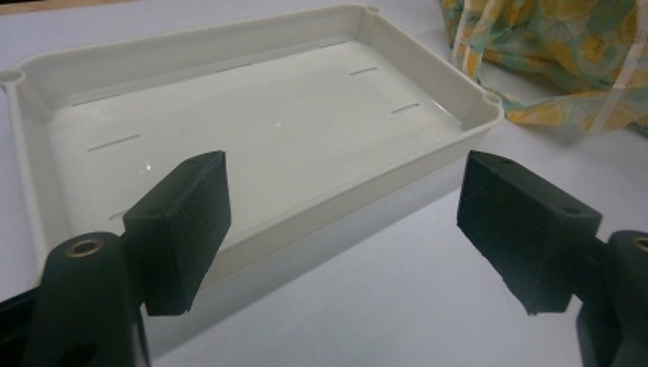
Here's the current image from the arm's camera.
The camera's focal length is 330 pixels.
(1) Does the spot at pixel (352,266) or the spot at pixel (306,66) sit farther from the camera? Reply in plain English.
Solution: It's the spot at pixel (306,66).
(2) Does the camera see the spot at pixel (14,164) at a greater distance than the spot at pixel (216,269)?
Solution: yes
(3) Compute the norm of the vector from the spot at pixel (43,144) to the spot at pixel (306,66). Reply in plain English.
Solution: Around 8.7 inches.
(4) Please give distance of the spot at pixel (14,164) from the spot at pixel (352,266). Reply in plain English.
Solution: ~9.1 inches
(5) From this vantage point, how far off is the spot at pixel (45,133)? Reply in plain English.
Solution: Roughly 9.1 inches from the viewpoint.
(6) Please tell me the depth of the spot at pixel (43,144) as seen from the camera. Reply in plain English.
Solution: Looks like 8.6 inches.
